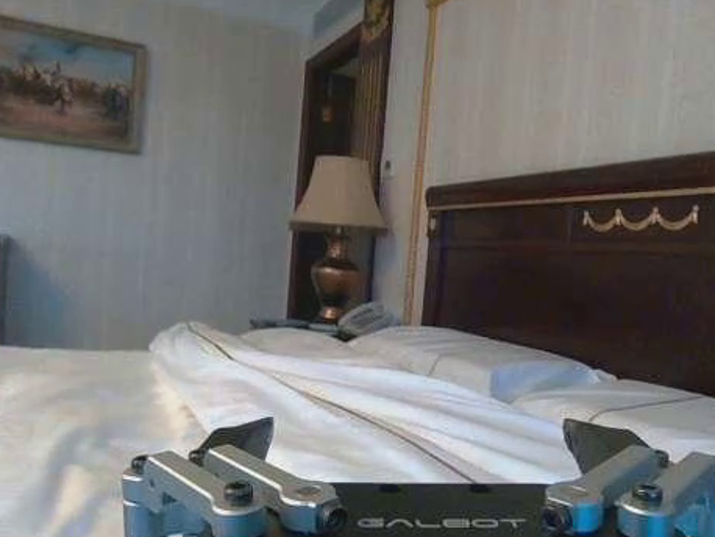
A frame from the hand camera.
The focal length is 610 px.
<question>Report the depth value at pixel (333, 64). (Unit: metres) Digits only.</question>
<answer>3.54</answer>
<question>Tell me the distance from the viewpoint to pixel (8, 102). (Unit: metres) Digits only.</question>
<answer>3.20</answer>
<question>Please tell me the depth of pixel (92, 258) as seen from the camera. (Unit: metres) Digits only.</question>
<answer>3.41</answer>
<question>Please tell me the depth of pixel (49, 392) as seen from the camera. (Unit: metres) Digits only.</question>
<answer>1.03</answer>
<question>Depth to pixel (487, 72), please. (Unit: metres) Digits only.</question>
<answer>2.12</answer>
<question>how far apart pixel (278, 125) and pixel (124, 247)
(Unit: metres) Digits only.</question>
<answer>1.16</answer>
